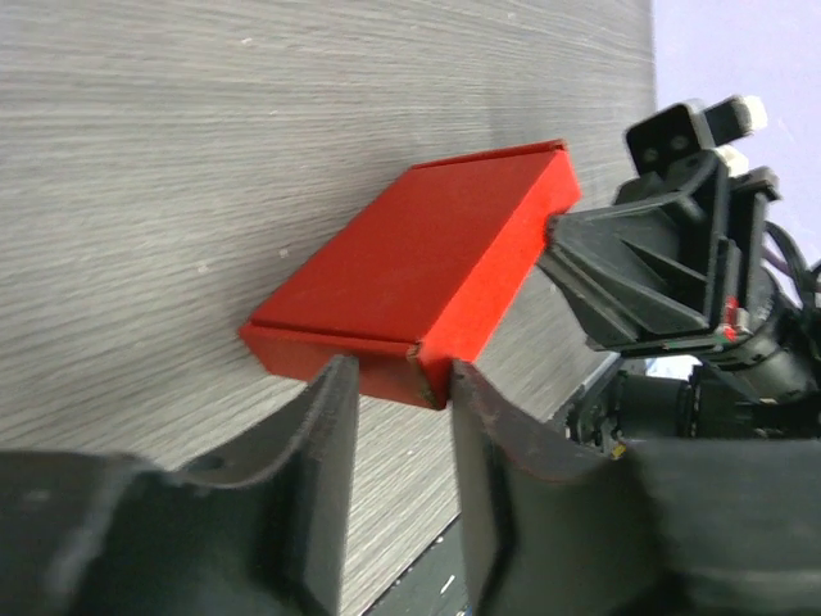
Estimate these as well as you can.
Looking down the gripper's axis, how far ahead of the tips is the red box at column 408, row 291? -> 2.5cm
